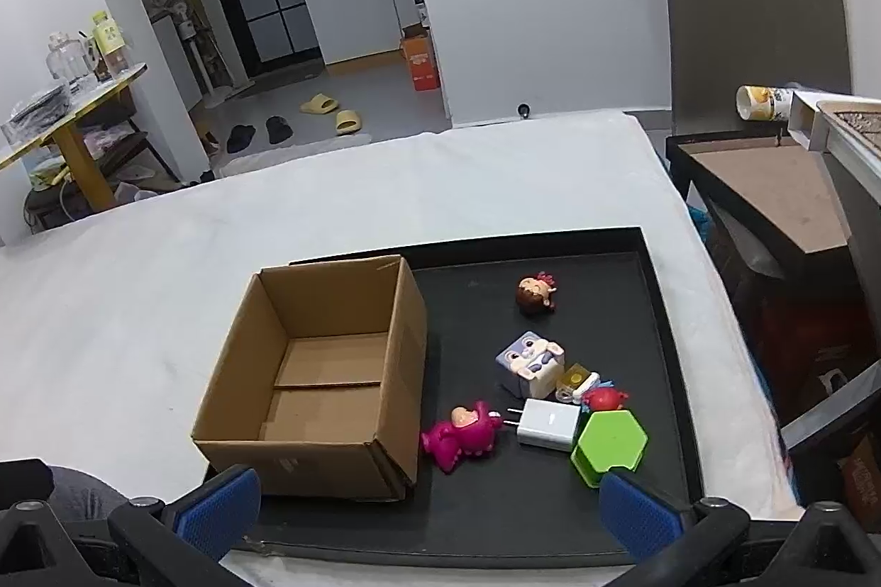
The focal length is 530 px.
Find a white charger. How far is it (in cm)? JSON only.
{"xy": [548, 423], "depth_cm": 40.4}
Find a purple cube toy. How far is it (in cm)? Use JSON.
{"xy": [529, 361], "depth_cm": 42.4}
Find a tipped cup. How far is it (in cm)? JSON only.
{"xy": [760, 101], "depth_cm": 67.3}
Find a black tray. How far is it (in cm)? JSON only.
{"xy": [662, 314], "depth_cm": 44.7}
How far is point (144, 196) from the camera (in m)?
1.319
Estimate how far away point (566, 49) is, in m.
1.476
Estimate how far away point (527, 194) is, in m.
0.664
